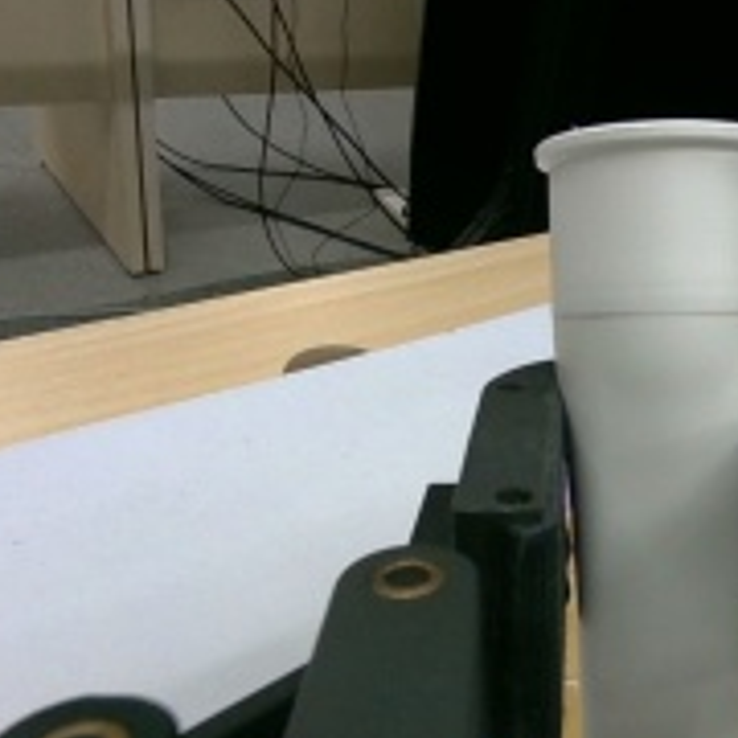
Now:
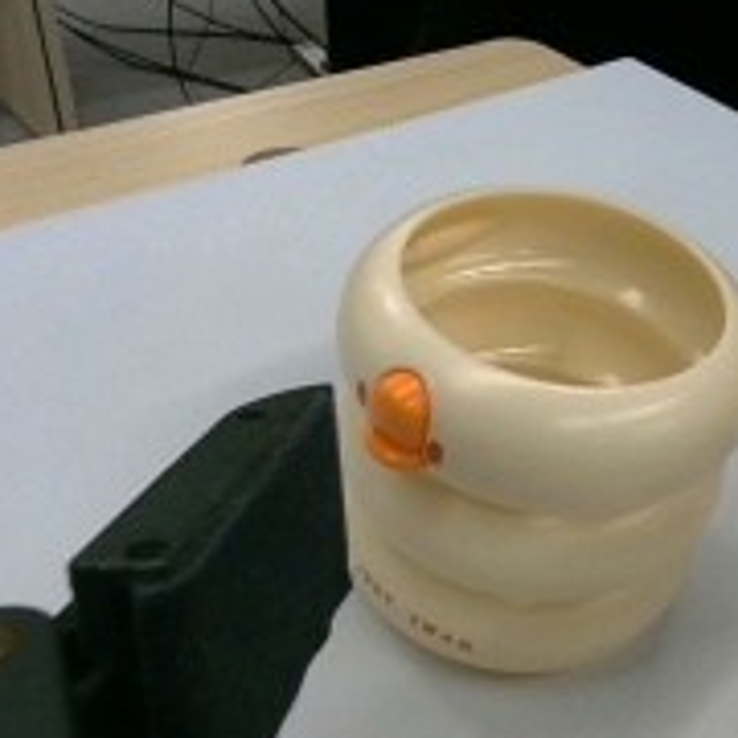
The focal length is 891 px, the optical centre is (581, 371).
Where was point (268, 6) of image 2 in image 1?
[355, 156]
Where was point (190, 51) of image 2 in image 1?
[279, 191]
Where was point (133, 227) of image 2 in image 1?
[151, 447]
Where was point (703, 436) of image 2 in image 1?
out of view
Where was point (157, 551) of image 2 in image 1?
on the gripper
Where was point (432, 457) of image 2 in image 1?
out of view
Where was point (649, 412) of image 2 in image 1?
out of view
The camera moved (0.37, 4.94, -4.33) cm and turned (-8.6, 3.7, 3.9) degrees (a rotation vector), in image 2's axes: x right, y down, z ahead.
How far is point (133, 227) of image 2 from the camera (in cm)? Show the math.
Same point in image 1: (151, 447)
Lens distortion: small
Without the rotation = (151, 447) rotated by (8.6, -3.7, -3.9) degrees = (81, 345)
Shift in y = 345 - 227 = 118 px
Pixels from centre = 345 - 371 = -26 px
Depth = (focal length × move down - pixels from centre × move ahead) / shift = (891 × 4.94 - (-26) × (-4.33)) / 118 = (4401.54 - 112.58) / 118 = 4288.96 / 118 = 36.3 cm
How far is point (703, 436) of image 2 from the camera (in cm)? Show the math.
Same point in image 1: out of view, so can't triangulate
Depth ≈ 19.3 cm
